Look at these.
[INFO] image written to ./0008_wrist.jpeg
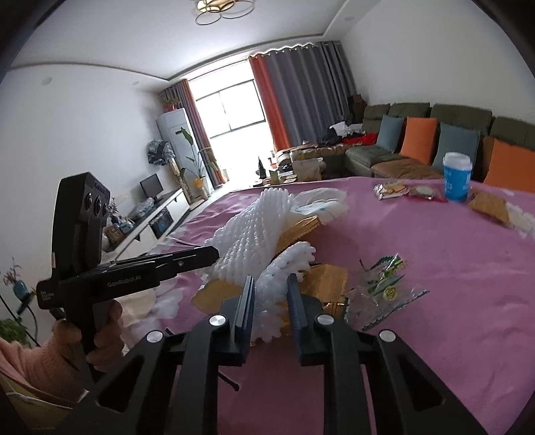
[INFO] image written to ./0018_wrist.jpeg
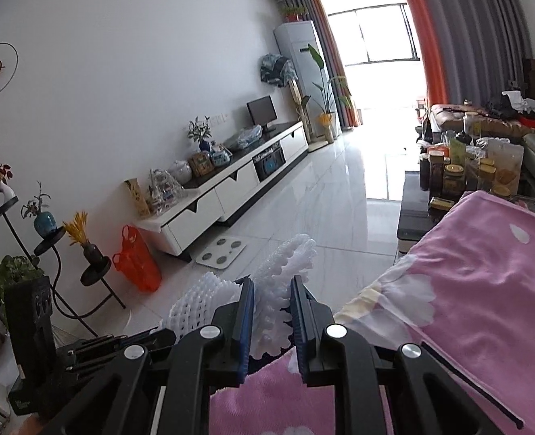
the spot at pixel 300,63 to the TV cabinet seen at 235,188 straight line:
203cm
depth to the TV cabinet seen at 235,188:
193cm
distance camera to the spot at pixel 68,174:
117cm
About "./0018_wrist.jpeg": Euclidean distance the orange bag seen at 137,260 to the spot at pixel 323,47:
338cm
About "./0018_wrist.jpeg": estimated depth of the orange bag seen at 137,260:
139cm
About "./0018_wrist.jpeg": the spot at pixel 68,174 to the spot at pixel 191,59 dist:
144cm
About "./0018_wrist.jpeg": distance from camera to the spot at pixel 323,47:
280cm
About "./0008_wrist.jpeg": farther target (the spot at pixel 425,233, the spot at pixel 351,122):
The spot at pixel 351,122
